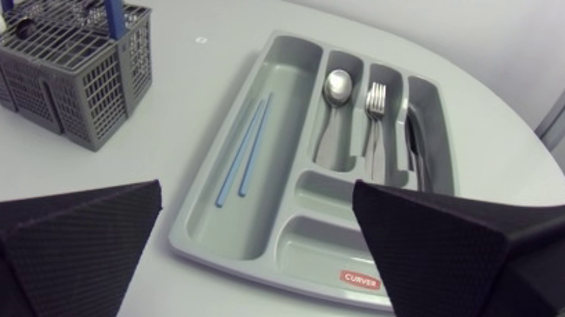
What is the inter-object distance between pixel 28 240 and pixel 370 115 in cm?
45.2

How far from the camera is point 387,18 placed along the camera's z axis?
0.668m

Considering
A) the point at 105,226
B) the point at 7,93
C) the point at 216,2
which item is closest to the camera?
the point at 105,226

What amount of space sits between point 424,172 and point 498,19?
0.528m

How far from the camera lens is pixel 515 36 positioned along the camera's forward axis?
23.65 inches

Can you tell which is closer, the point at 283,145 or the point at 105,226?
the point at 105,226

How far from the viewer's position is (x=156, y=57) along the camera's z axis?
0.453 metres

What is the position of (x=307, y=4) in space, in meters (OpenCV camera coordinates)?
(0.064, -0.365, 0.686)

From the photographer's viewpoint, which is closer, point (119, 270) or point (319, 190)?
point (119, 270)

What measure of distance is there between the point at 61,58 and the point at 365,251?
1.181ft

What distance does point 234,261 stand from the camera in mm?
255

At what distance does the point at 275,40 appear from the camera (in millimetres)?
447

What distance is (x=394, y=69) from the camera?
0.453 m

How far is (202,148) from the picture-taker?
0.363 metres

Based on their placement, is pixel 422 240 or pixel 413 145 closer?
pixel 422 240

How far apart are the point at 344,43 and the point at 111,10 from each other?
18.30 inches

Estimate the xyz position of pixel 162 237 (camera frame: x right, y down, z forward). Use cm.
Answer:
(-11.4, 8.0, 28.4)

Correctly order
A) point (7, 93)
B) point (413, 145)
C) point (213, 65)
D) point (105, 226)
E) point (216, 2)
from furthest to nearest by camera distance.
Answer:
point (216, 2) → point (213, 65) → point (413, 145) → point (7, 93) → point (105, 226)

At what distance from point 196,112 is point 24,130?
9.64 inches

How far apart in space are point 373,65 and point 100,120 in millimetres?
388

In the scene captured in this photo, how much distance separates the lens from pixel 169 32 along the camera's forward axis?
1.653 feet

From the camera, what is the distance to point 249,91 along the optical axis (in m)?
0.370

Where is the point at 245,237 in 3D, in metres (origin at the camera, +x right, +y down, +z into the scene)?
(-0.036, 0.079, 0.304)
